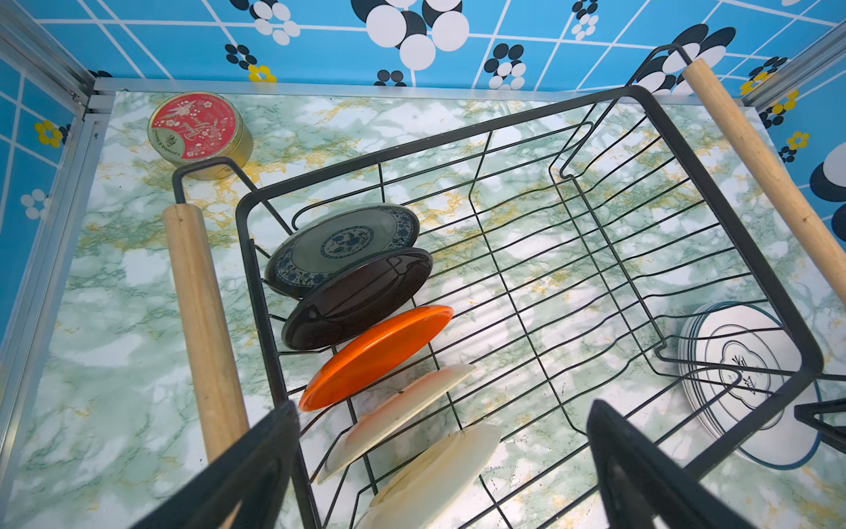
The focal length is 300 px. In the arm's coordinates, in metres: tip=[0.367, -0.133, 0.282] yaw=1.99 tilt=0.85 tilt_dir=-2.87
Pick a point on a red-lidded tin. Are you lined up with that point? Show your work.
Red-lidded tin: at (196, 126)
Where the gripper would land if lowered straight down: (407, 389)
Error right in the picture ~ -0.260 m
Error up in the picture ~ 0.270 m
Picture right, in the arm's axes = (cos(yaw), sin(yaw)) = (cos(1.99), sin(1.99)) = (-0.407, 0.913)
Picture up, in the arm's axes = (-sin(yaw), cos(yaw)) = (-0.913, -0.407)
Move = error right * picture right + error up * picture up = -0.260 * (-0.407, 0.913) + 0.270 * (-0.913, -0.407) = (-0.141, -0.347) m
New position = tip + move = (0.367, -0.133) + (-0.141, -0.347) = (0.226, -0.480) m
Length of the move = sqrt((-0.141)**2 + (-0.347)**2) = 0.375 m
Lined up (within 0.02 m)? 0.375 >= 0.02, so no
